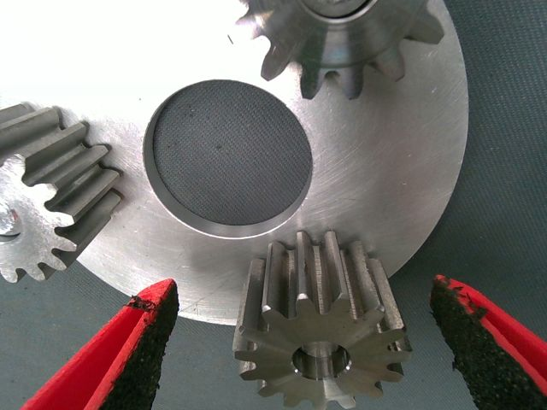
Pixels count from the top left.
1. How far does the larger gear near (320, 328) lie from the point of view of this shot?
8.4 centimeters
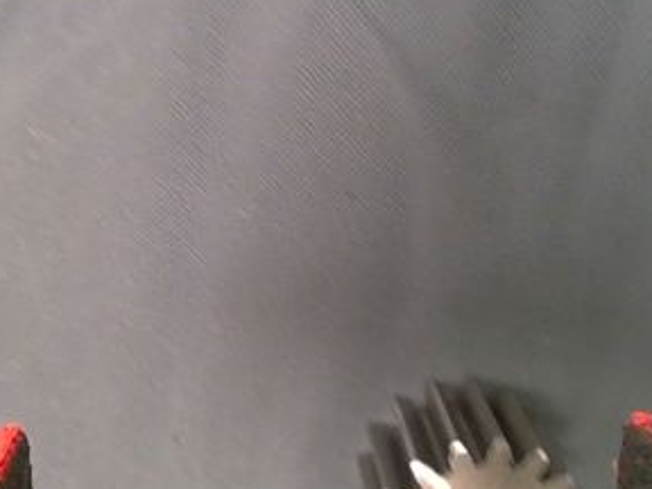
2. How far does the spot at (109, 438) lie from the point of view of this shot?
21.5 centimeters
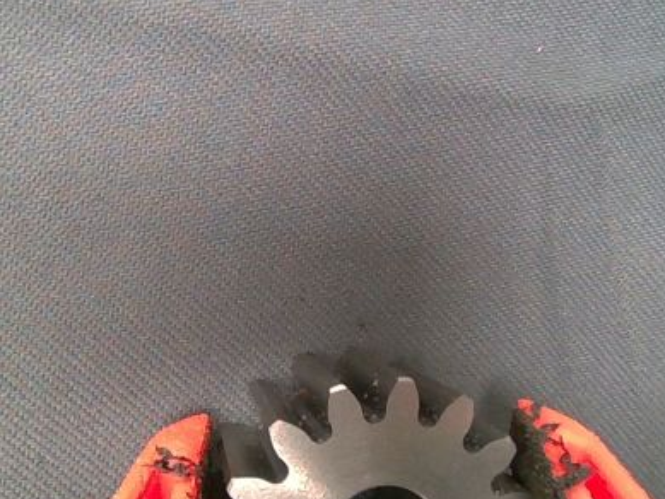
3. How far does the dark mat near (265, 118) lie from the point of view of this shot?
10.3 centimeters
